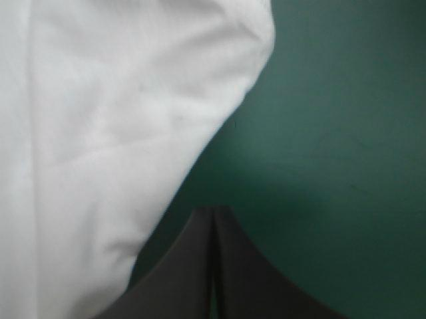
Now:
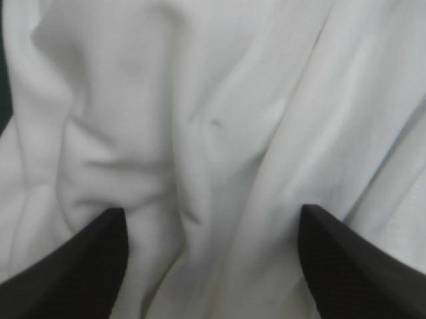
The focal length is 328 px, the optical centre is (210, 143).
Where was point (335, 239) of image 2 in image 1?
on the gripper
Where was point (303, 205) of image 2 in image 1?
on the gripper
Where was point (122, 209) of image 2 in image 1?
on the gripper
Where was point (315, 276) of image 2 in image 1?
on the gripper
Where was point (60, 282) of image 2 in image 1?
on the gripper
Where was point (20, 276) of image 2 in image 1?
on the gripper
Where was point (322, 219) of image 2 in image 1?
on the gripper
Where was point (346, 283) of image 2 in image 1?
on the gripper
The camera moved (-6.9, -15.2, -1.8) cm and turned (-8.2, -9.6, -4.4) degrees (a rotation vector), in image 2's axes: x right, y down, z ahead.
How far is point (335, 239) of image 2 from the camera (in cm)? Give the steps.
In image 1: it moves with the camera, so can't triangulate
Depth ≈ 9.0 cm
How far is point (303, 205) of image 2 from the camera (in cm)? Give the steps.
In image 1: it moves with the camera, so can't triangulate
Depth ≈ 11.5 cm
